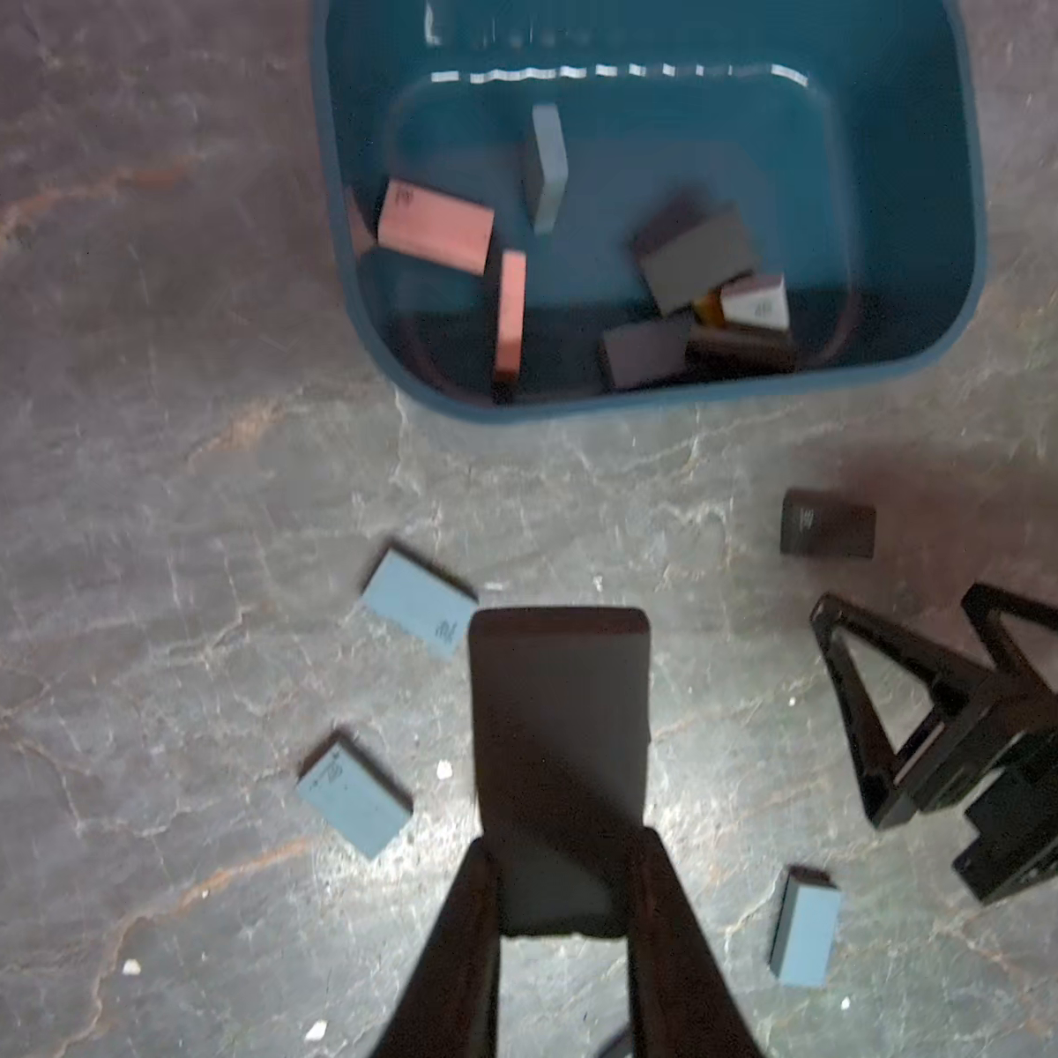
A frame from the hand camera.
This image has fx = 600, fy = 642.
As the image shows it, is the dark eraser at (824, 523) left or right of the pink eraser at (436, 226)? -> right
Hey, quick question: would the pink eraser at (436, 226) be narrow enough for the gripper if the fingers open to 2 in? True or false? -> true
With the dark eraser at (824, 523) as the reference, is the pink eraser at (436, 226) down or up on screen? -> up
